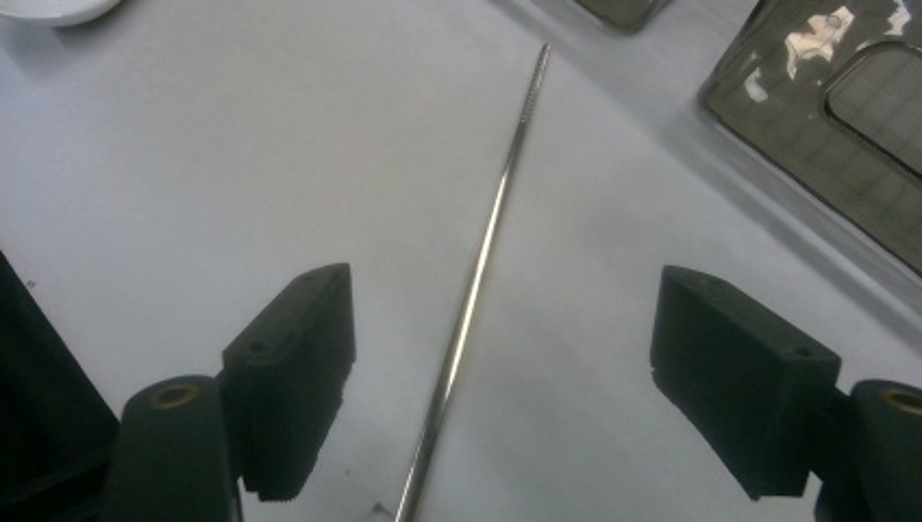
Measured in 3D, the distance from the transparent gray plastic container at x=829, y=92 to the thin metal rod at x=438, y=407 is 15.9 centimeters.
